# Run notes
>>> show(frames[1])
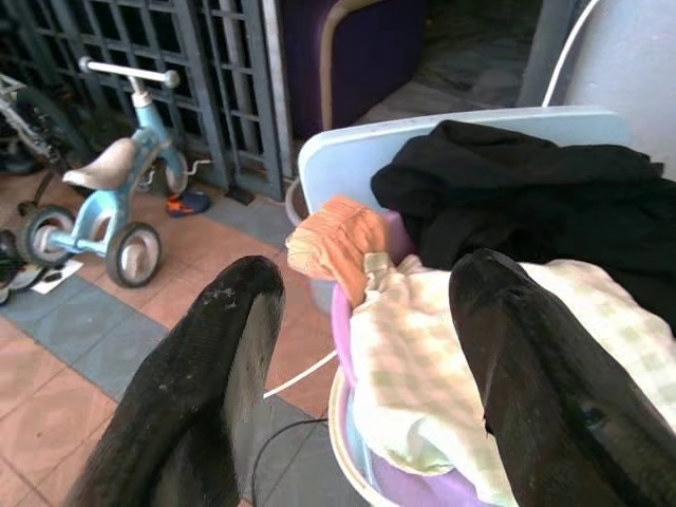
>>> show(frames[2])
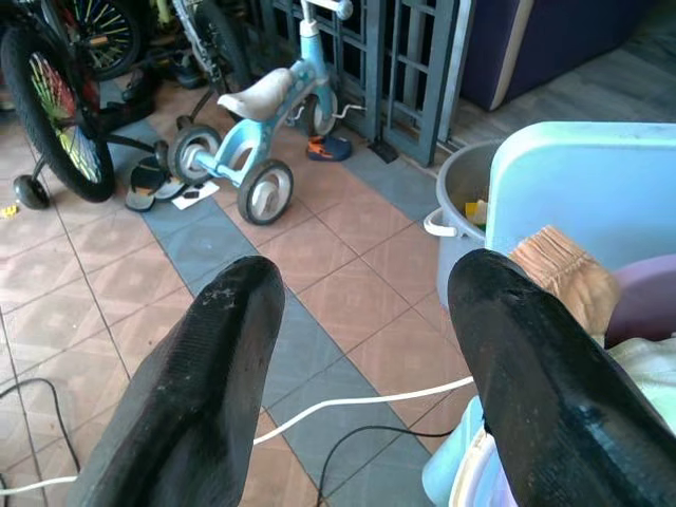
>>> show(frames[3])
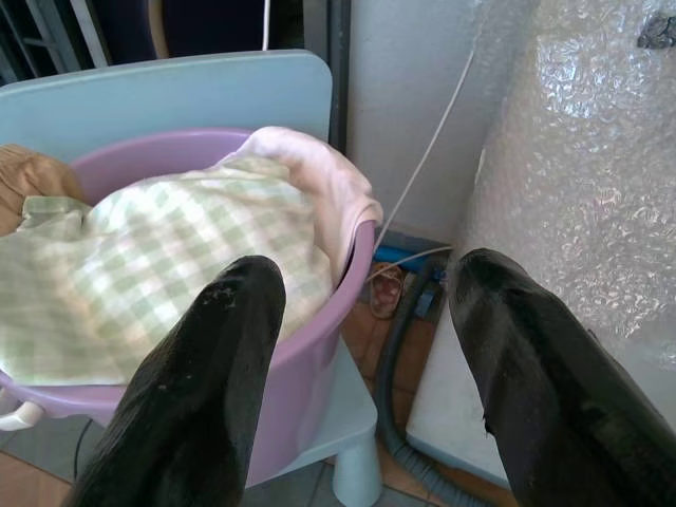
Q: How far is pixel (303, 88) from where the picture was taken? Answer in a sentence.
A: The picture puts pixel (303, 88) at a depth of 53.4 cm.
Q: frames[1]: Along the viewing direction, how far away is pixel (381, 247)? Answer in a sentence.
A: Looking through the camera, pixel (381, 247) is about 40.0 cm away.
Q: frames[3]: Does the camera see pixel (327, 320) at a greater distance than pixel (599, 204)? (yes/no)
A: no
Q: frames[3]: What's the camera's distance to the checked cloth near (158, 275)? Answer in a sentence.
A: The range from the camera to the checked cloth near (158, 275) is 31.2 cm.
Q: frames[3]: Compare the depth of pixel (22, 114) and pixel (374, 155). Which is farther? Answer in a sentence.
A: Of pixel (22, 114) and pixel (374, 155), the camera is farther from pixel (374, 155).
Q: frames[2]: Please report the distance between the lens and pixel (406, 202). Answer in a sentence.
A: The picture puts pixel (406, 202) at a depth of 117.2 cm.
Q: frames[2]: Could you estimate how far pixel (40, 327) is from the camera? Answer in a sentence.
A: The z-distance from the camera to pixel (40, 327) is 96.2 cm.
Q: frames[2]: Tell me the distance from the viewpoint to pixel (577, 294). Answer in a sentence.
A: From the look of it, pixel (577, 294) is 25.0 cm from the camera.
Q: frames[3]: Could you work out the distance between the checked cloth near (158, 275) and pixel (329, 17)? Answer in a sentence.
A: Going straight from the checked cloth near (158, 275) to pixel (329, 17) covers 72.8 cm.
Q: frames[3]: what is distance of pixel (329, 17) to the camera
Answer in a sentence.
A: The picture puts pixel (329, 17) at a depth of 84.7 cm.
